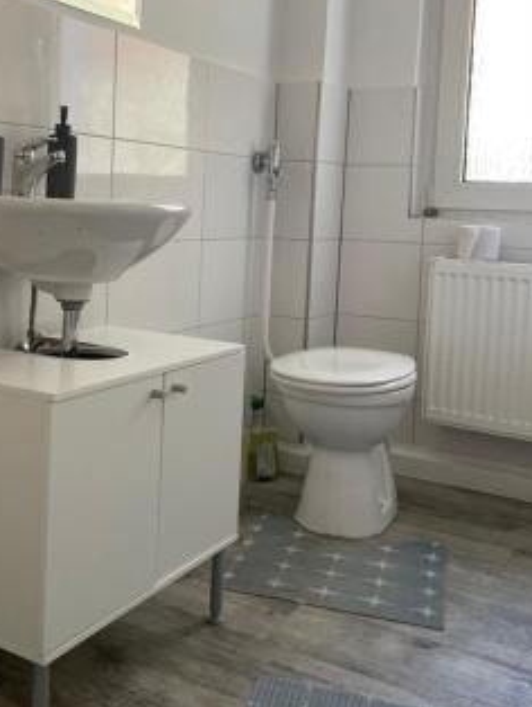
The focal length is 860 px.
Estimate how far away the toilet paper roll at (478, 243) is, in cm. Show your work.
Opposite edges: (456, 243), (500, 243)
Physical span ~ 13.3 cm
Span in the image = 500 - 456 = 44 px
Depth = focal length * physical span / span in the image = 860 * 13.3 / 44 = 260.0 cm
